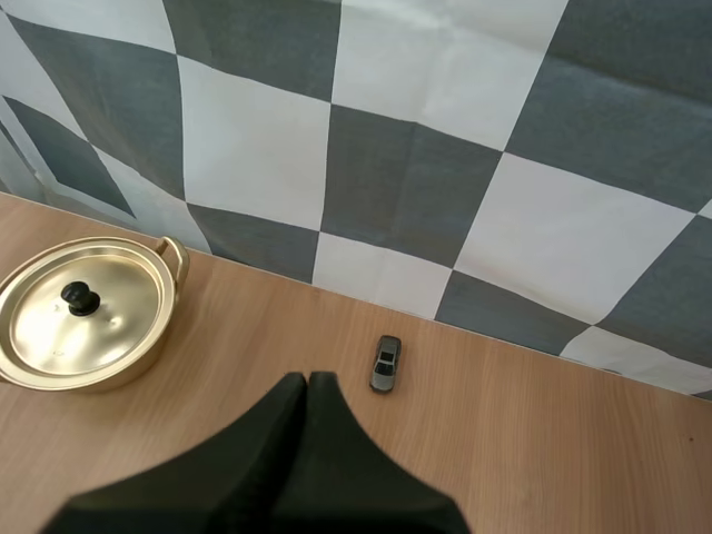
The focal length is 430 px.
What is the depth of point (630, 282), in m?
0.40
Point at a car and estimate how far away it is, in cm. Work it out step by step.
Position in the image: (389, 345)
Edge pixels: (380, 391), (391, 336)
Span in the image = sqrt((391 - 380)^2 + (391 - 336)^2) = 56 px
Real span: about 6.2 cm
Distance from the camera = focal length * real span / span in the image = 430 * 6.2 / 56 = 47.6 cm
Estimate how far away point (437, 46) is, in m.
0.32
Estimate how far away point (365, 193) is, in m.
0.44
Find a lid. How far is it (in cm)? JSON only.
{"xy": [85, 308], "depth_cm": 40.5}
